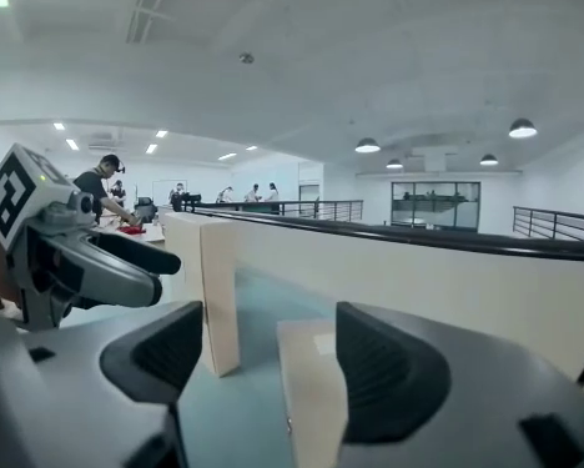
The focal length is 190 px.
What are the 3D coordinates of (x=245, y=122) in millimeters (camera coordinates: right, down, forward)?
(-837, -2057, 3019)

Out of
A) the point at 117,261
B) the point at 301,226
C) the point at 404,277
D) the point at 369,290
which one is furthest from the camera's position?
the point at 301,226

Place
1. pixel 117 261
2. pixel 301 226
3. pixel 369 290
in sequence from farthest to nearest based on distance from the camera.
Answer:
pixel 301 226, pixel 369 290, pixel 117 261

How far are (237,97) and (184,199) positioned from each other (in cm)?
267.1

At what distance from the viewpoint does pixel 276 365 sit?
1.247 ft

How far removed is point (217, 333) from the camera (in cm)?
31.1

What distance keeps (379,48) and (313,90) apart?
1584mm

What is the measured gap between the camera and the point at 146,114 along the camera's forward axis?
1.822 m

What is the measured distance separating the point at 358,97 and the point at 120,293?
189.87 inches

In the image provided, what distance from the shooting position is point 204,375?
0.320 metres

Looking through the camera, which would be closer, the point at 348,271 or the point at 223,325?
the point at 223,325

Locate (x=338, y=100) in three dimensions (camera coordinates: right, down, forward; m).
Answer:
(1.144, -2.966, 3.590)

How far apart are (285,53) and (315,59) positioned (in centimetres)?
54.0

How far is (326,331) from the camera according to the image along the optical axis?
42.1 cm

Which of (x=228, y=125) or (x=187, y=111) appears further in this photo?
(x=228, y=125)

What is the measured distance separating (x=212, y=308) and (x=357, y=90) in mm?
4545

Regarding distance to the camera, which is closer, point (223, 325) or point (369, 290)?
point (223, 325)

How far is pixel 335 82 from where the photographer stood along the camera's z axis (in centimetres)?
301.4

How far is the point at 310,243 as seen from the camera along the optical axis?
705 mm

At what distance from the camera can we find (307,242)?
711 mm

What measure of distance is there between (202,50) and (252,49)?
82.0 centimetres

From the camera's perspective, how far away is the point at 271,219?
0.863m

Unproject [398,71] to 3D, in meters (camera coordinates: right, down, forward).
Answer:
(2.106, -2.891, 2.519)
